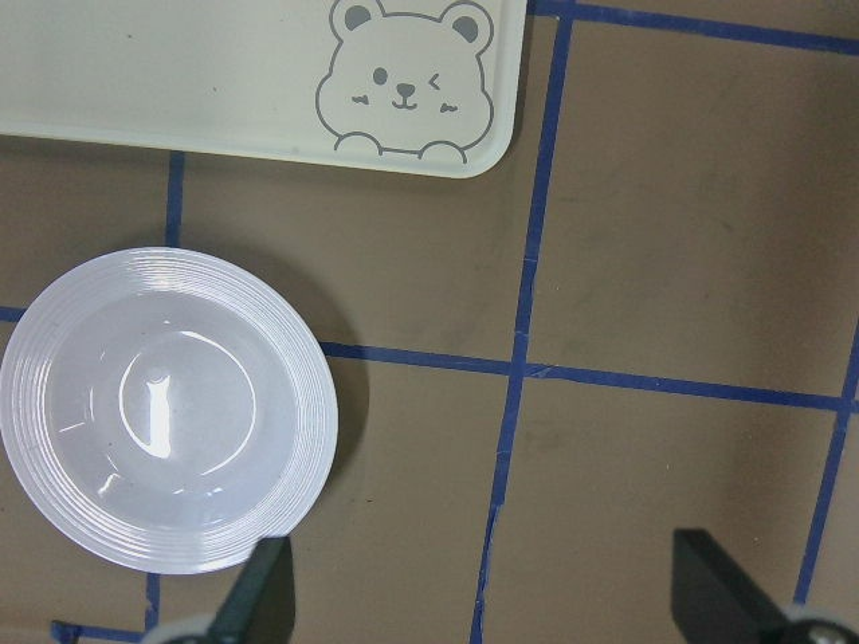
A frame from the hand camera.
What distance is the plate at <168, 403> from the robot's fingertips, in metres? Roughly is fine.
roughly 0.34 m
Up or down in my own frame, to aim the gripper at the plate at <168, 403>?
down
